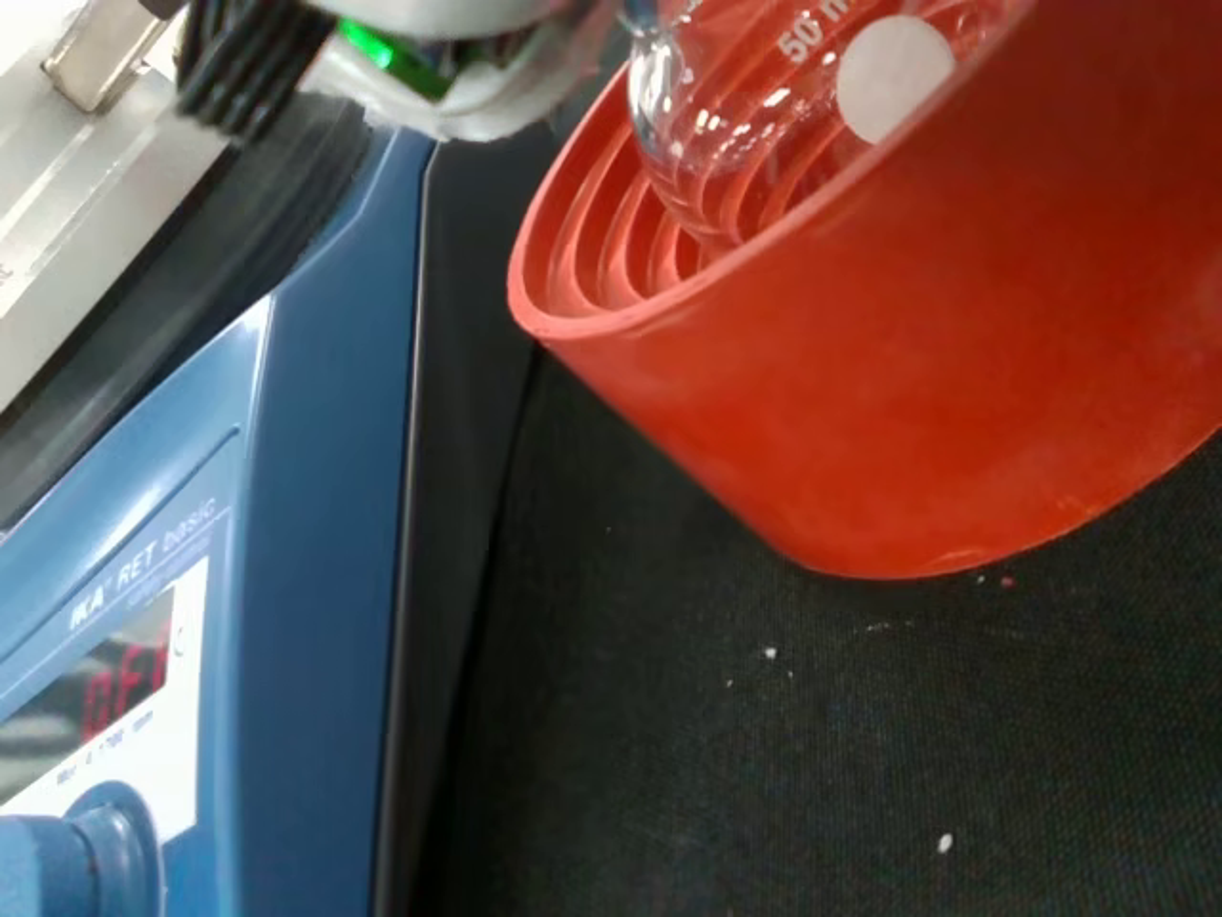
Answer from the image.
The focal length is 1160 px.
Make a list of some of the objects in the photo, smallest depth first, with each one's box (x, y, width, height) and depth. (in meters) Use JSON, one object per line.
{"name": "red flask stand", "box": [510, 0, 712, 579], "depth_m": 0.112}
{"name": "clear glass flask", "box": [628, 0, 394, 254], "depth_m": 0.133}

